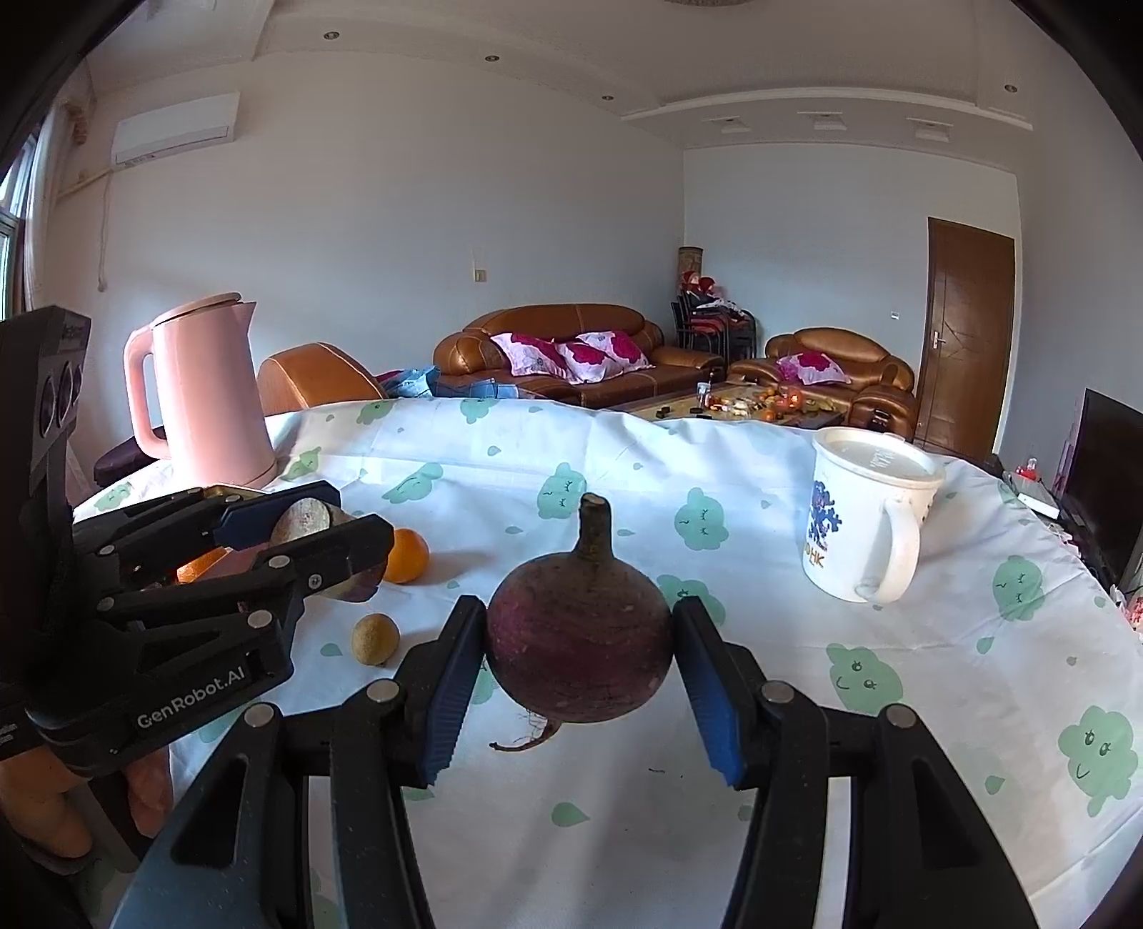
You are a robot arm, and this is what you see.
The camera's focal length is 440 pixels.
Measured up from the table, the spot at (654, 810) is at 0.0 centimetres.
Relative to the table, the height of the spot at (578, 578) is 10.8 centimetres.
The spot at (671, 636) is 9.1 centimetres above the table.
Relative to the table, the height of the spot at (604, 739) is 0.0 centimetres.
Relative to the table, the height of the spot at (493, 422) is 4.7 centimetres.
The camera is 17.3 centimetres above the table.
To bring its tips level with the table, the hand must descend 8.3 centimetres.
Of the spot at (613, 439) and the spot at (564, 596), the spot at (613, 439) is lower.
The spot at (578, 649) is 9.8 centimetres above the table.
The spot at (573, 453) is 2.9 centimetres above the table.
